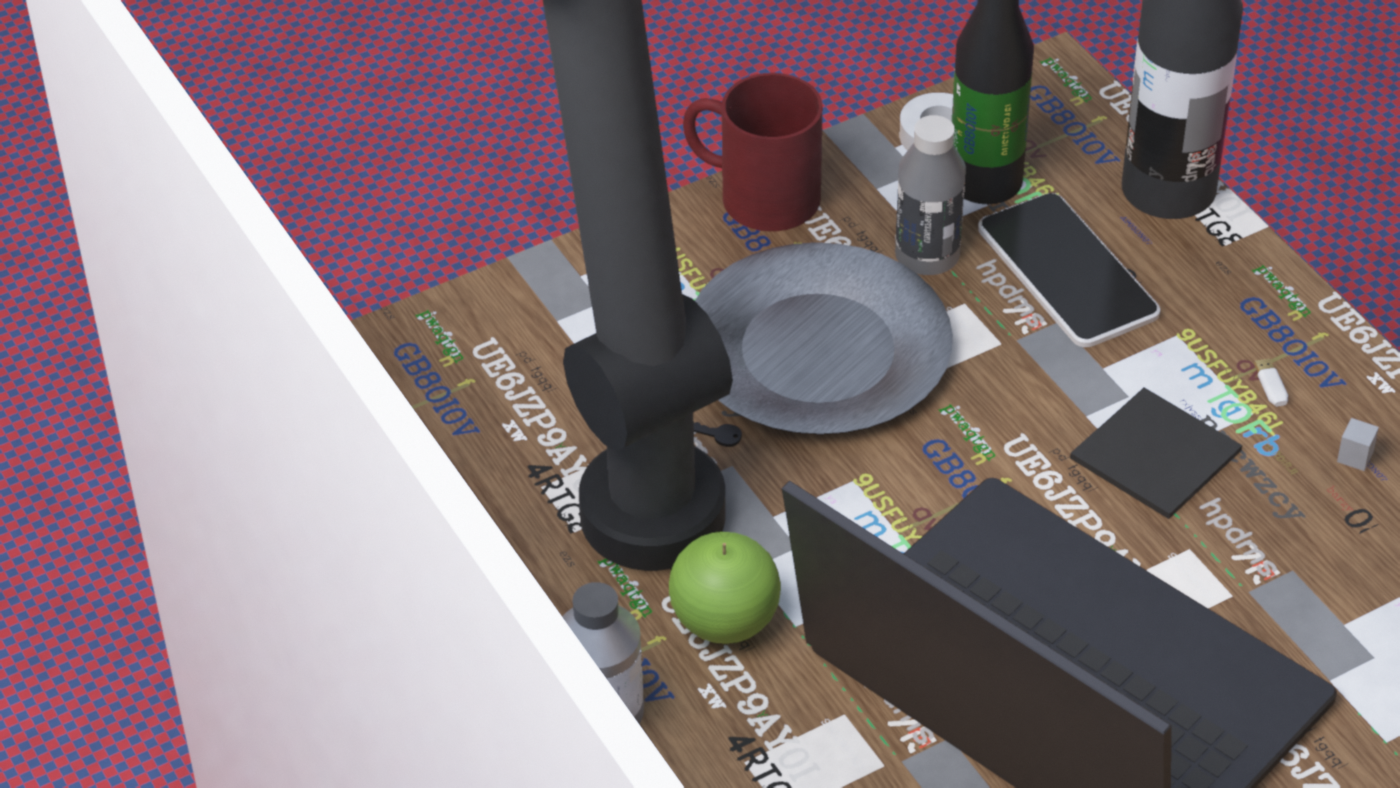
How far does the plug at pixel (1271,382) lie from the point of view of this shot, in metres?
2.34 m
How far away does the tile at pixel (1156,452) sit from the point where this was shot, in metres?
2.29 m
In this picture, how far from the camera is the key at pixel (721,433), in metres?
2.32 m
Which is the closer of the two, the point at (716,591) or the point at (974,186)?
The point at (716,591)
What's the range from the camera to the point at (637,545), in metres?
2.21 m
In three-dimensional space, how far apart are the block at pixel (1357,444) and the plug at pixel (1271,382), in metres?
0.09 m
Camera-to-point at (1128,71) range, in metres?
3.94 m
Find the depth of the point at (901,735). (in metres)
2.13 m
